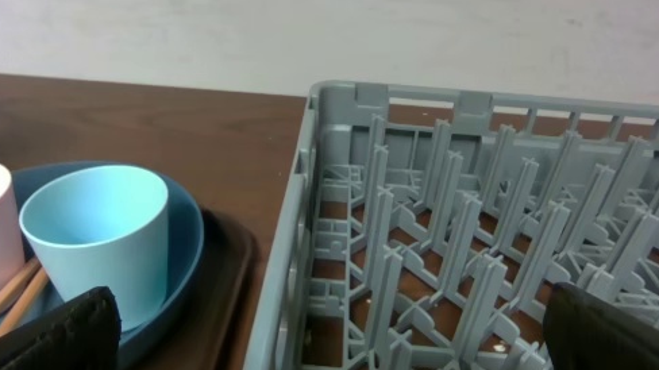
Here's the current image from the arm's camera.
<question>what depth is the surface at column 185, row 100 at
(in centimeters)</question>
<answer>That's 57.7 cm.</answer>
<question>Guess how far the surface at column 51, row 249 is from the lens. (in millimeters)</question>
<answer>It's about 215 mm away.</answer>
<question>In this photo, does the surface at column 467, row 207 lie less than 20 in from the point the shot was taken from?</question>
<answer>yes</answer>
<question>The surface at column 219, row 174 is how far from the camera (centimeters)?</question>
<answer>Close to 43.8 cm.</answer>
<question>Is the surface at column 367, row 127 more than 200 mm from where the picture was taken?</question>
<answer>yes</answer>
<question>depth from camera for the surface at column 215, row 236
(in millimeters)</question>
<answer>349 mm.</answer>
